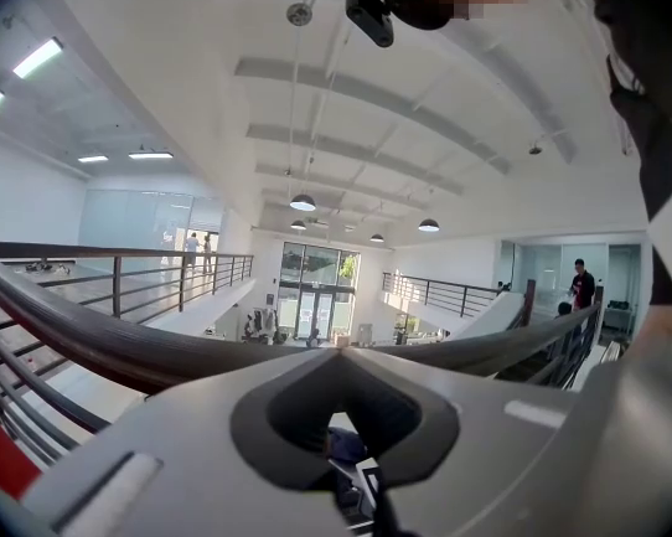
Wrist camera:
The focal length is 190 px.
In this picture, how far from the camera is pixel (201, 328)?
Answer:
2.69 metres or so.
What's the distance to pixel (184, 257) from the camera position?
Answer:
It's 2.28 metres away.
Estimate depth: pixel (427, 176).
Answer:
Pixel (427, 176) sits about 4.04 metres away.
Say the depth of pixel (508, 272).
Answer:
I'd say 4.30 metres.
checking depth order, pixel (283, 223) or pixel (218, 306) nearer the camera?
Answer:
That would be pixel (218, 306).
